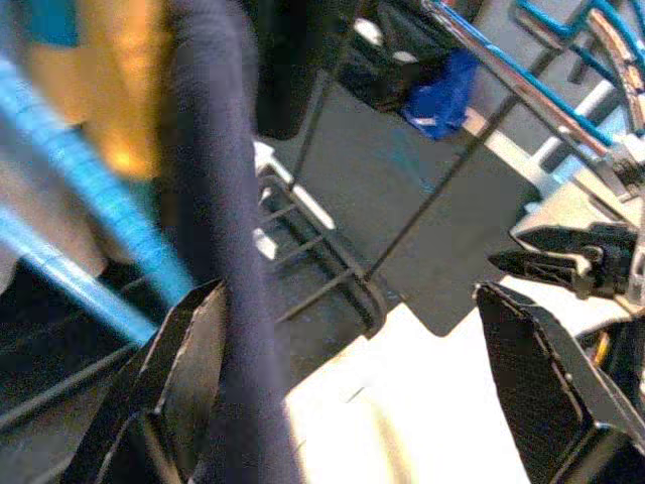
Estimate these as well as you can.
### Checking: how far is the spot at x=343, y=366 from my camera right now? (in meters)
Roughly 0.933 meters.

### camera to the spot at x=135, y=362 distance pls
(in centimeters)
That's 7.5 centimeters.

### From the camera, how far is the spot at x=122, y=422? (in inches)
Looks like 2.5 inches.

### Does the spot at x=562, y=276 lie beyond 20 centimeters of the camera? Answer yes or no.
Yes

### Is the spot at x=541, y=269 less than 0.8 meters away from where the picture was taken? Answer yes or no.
Yes

